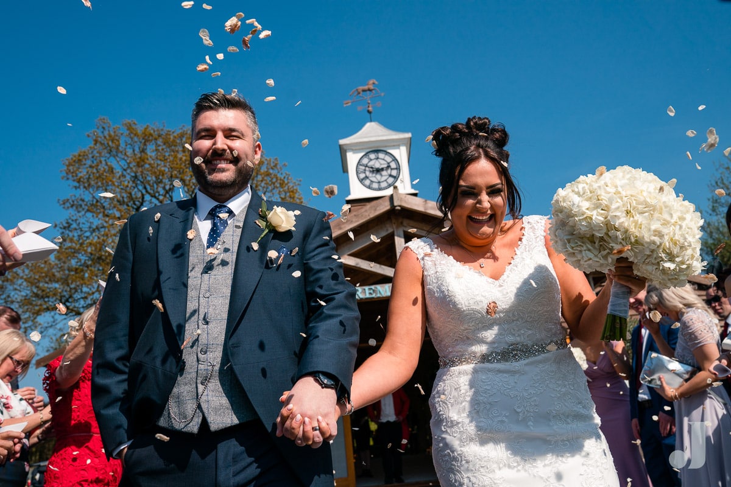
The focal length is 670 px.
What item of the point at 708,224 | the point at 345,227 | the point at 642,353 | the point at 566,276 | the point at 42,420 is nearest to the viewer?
the point at 566,276

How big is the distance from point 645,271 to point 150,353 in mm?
1932

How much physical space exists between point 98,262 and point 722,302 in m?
20.9

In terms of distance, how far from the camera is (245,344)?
2451mm

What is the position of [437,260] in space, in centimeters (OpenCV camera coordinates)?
(34, 8, 323)

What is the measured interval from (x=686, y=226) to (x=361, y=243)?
32.6 feet

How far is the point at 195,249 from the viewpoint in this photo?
8.94ft

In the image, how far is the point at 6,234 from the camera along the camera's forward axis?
3.08 m

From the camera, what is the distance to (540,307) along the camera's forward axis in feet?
9.95

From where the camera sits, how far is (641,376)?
5.44 m

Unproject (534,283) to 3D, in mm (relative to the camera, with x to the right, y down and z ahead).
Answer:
(772, 182, 3064)

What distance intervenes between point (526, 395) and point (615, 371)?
4.61 m

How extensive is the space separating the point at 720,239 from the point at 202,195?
3245 centimetres

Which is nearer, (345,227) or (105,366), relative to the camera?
(105,366)

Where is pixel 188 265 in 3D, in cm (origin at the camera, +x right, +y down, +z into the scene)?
(-70, 9, 267)

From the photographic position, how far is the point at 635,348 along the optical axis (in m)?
6.65

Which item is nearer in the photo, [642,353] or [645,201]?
[645,201]

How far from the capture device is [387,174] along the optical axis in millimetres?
25812

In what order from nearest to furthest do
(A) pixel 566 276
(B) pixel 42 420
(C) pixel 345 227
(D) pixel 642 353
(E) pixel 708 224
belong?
(A) pixel 566 276, (B) pixel 42 420, (D) pixel 642 353, (C) pixel 345 227, (E) pixel 708 224

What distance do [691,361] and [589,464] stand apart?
3.02 meters

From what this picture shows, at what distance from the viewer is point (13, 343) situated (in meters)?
4.75

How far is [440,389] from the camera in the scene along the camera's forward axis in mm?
3082

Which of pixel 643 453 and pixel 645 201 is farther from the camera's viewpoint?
pixel 643 453
